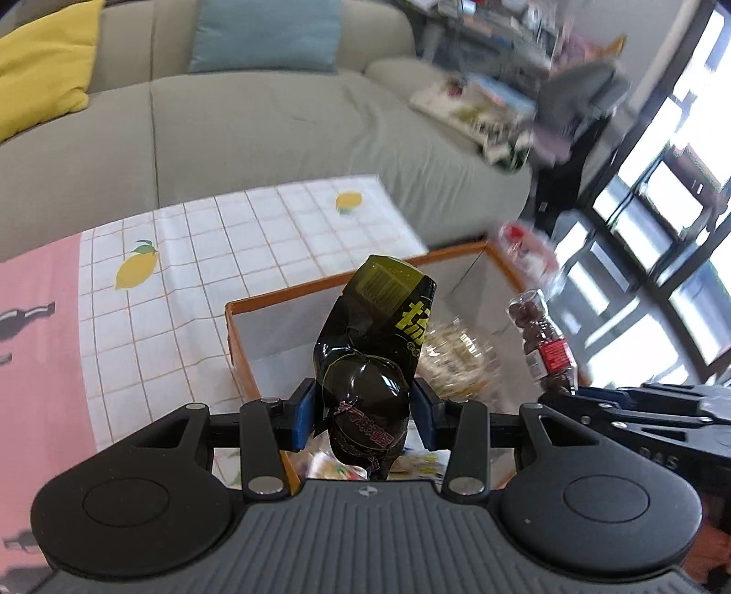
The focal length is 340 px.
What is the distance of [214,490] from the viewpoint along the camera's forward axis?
5.5 cm

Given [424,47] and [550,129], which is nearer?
[550,129]

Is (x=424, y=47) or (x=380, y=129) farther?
(x=424, y=47)

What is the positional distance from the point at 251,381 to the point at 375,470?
0.376ft

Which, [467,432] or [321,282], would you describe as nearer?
[467,432]

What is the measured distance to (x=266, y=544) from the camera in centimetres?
4.4

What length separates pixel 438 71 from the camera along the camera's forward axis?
101.1 centimetres

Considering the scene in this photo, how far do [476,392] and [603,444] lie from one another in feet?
0.960

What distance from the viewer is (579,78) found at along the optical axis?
0.771 metres

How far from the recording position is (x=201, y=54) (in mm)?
672

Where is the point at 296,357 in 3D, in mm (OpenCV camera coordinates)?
(-74, 55, 352)

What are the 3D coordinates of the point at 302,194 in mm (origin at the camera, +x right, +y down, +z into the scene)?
(-102, -175, 514)

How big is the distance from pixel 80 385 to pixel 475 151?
0.972 metres

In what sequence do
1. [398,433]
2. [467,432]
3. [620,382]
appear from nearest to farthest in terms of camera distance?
[467,432] < [398,433] < [620,382]

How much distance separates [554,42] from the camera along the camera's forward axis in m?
1.152

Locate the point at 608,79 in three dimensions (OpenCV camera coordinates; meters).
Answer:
(0.836, -0.781, 0.755)

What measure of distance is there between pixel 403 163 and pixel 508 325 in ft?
1.523

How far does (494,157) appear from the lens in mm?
836

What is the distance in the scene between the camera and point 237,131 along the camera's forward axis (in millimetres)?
567

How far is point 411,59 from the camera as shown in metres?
1.068

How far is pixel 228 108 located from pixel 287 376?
2.008 ft

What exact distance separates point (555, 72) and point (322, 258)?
105.4 centimetres

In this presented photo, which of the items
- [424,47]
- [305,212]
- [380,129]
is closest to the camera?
[305,212]
